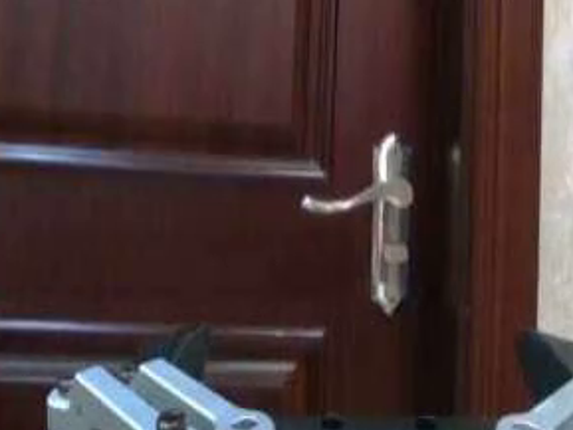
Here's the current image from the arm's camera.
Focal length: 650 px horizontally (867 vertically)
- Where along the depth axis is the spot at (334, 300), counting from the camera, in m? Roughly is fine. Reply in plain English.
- The depth of the spot at (334, 300) is 0.73 m.
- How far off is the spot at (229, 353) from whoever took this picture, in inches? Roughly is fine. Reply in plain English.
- Measured from the camera, the spot at (229, 353) is 29 in away.
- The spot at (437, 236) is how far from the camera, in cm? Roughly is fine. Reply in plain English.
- The distance between the lens and the spot at (437, 236) is 71 cm.
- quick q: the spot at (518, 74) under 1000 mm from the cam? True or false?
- True.
